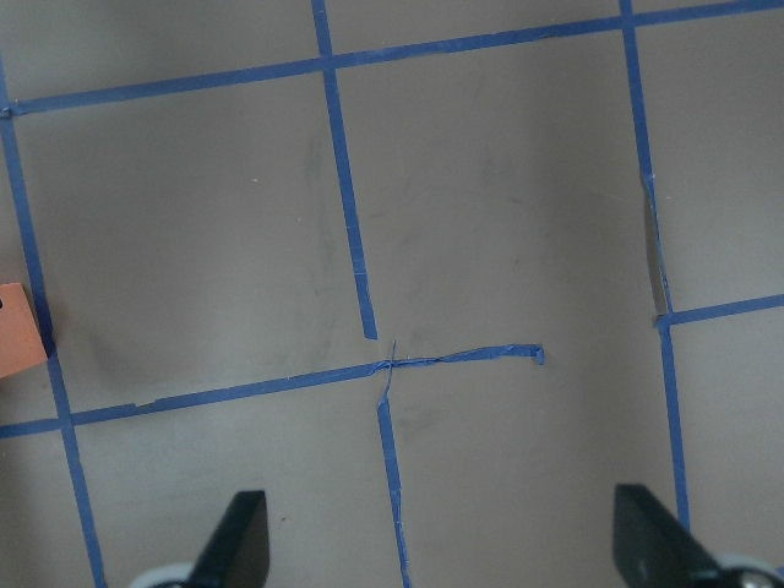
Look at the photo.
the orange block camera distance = 408 millimeters
